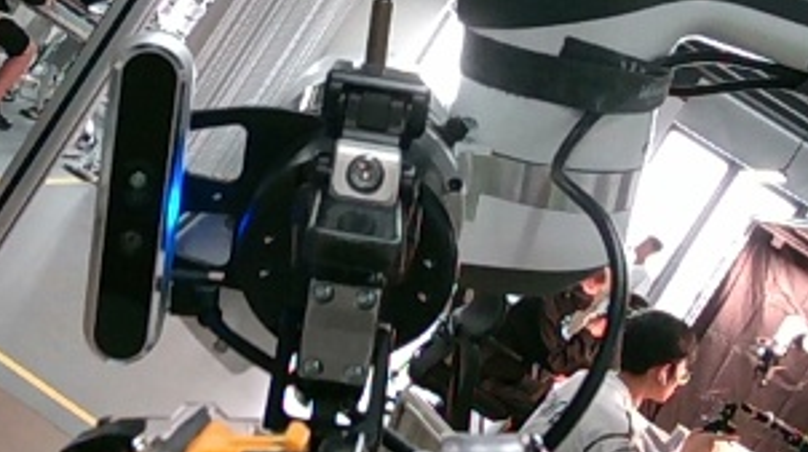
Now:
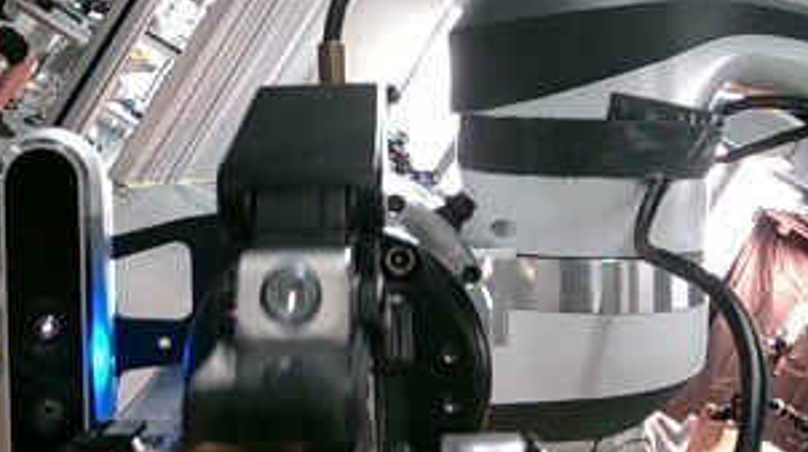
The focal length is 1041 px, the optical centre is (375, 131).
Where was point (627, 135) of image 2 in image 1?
moved
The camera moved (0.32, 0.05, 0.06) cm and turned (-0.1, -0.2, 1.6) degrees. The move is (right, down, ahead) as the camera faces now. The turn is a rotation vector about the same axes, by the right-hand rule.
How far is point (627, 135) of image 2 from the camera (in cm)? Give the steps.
Match in image 1: it moved, so can't triangulate
Depth ≈ 40.7 cm
